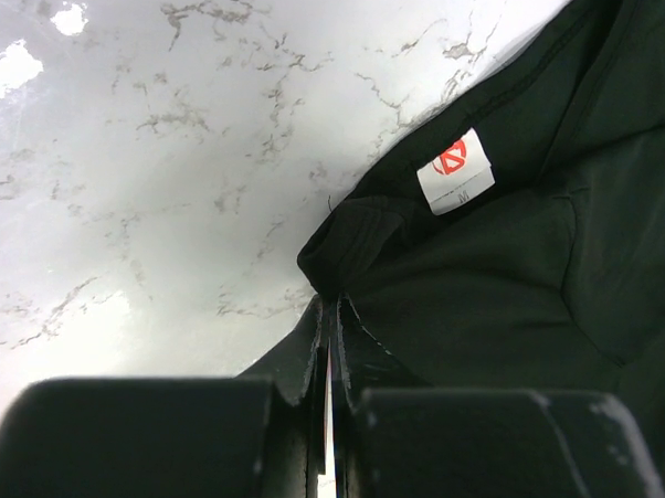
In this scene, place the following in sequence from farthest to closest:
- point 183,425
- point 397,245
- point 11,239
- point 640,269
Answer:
point 640,269, point 397,245, point 11,239, point 183,425

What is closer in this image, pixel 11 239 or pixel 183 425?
pixel 183 425

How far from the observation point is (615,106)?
0.646 ft

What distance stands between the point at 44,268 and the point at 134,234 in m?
0.027

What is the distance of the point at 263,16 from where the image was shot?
0.418 feet

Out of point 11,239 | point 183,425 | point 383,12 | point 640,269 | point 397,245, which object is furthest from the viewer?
point 640,269

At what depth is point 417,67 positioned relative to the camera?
0.154 meters

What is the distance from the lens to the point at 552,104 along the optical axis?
18.2 centimetres

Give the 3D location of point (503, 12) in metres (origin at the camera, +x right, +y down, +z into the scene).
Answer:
(0.064, -0.089, 0.161)

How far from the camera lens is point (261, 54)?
0.131m

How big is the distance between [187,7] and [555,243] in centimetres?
18.1

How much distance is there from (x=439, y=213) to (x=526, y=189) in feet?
0.161

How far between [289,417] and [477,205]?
0.163 metres

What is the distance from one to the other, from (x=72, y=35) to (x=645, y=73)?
0.229 m

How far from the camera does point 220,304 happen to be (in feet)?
0.508

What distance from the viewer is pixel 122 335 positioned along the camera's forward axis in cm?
14.4

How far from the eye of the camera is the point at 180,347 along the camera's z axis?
0.154 metres

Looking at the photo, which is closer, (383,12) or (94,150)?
(94,150)

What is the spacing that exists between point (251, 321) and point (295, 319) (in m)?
0.018

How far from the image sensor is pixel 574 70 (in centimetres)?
18.1

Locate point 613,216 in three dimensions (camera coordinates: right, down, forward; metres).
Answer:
(0.144, -0.016, 0.219)

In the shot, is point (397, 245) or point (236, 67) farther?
point (397, 245)

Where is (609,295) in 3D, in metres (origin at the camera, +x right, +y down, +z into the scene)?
(0.155, 0.026, 0.239)
